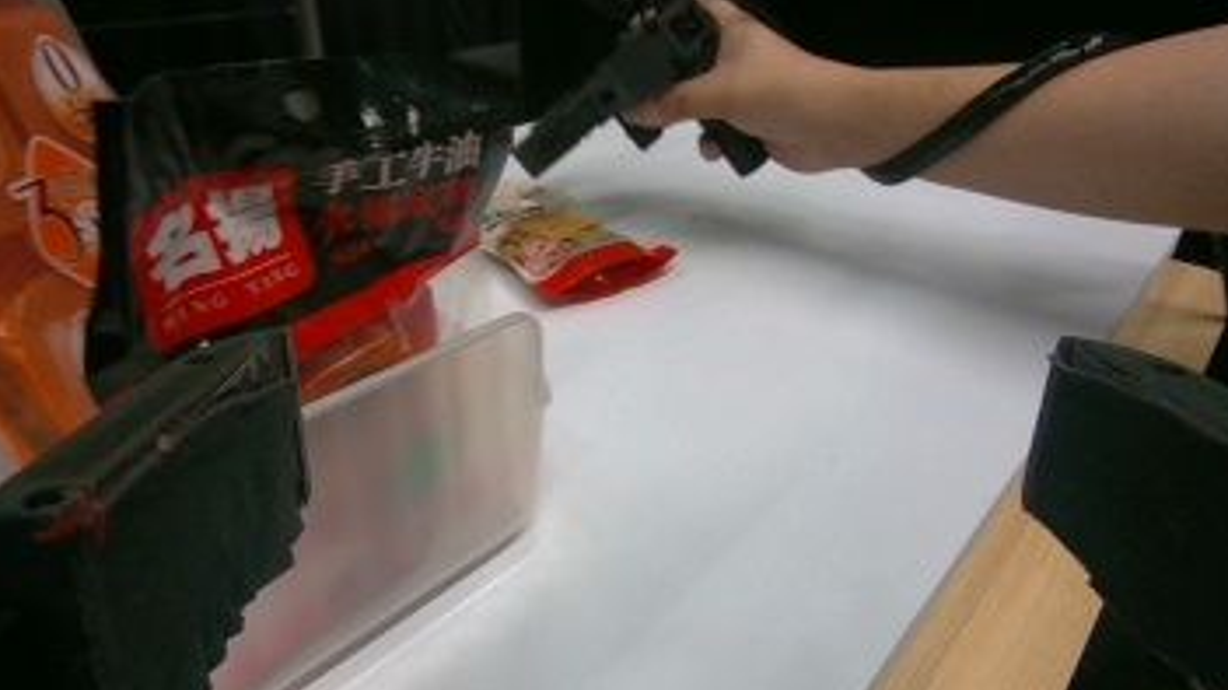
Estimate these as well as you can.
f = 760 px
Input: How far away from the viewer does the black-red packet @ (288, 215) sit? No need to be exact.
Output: about 17 centimetres
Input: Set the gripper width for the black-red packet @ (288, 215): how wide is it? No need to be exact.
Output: about 7 centimetres
